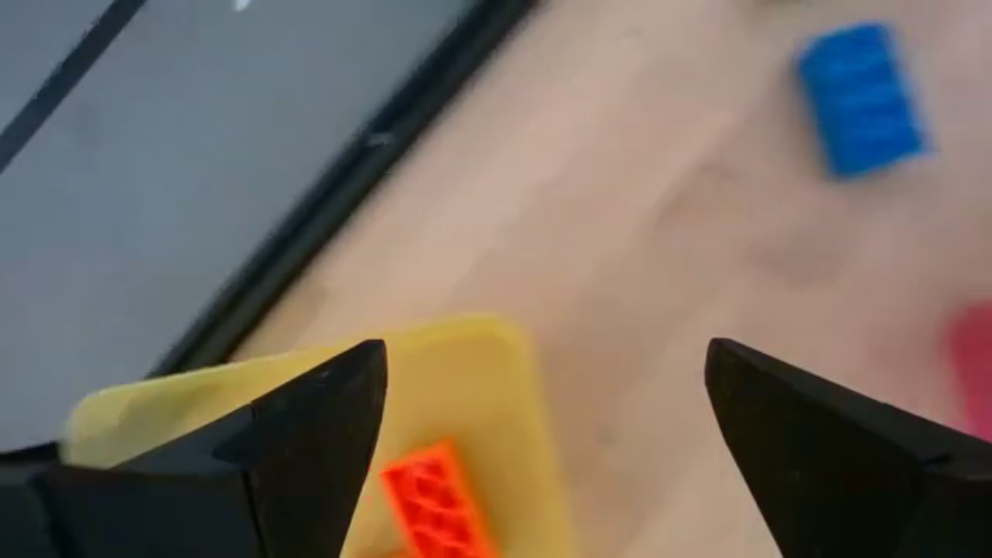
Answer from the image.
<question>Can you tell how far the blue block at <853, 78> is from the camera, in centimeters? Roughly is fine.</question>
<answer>21</answer>
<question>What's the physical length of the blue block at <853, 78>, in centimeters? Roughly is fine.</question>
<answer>6</answer>
